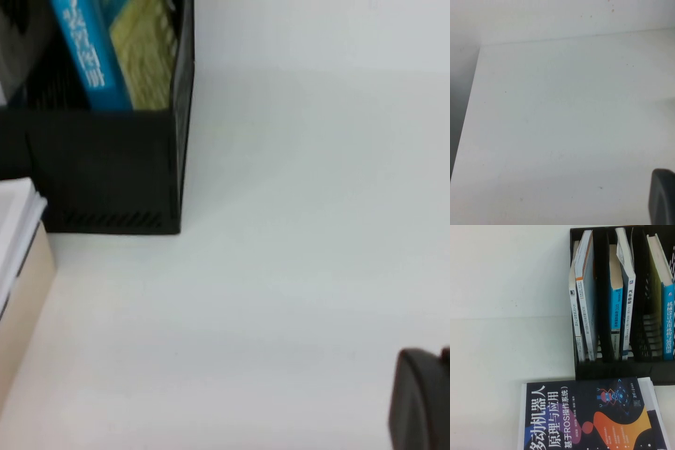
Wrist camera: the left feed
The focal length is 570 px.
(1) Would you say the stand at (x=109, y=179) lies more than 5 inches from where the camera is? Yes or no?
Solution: Yes
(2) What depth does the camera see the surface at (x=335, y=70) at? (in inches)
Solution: About 21.7 inches
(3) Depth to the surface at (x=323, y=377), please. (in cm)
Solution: About 29.4 centimetres
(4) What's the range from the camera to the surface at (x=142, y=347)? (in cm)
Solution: About 30.4 centimetres
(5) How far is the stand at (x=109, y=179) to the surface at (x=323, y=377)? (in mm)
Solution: About 166 millimetres
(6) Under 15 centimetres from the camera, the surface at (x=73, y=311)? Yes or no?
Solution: No
